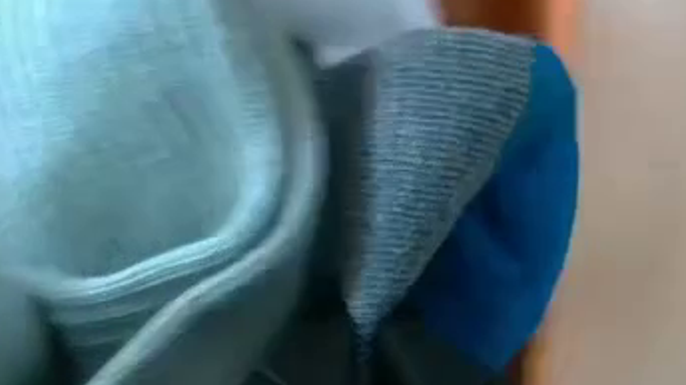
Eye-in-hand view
Operator: What move in the plane perpendicular to the gripper's axis makes the tool tip face the pale green sock at (x=100, y=154) head-on (centimetres)? Round it.
Robot: Left: 4 centimetres, up: 3 centimetres
Operator: What's the fingertip-to-target distance if the target is the grey-and-blue sock at (x=459, y=196) (centimetres)? Round it.
Robot: About 3 centimetres
